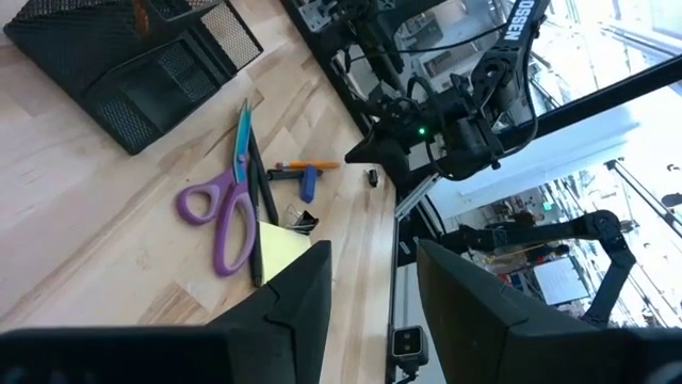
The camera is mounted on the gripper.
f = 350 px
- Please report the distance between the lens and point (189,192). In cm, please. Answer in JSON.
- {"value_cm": 26.0}
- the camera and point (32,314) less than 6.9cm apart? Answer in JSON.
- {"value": false}
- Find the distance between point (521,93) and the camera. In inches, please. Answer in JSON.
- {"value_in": 18.1}
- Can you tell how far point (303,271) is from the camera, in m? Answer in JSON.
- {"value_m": 0.082}
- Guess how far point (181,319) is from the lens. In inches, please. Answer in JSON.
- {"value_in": 8.9}
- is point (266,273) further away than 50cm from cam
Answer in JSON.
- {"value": false}
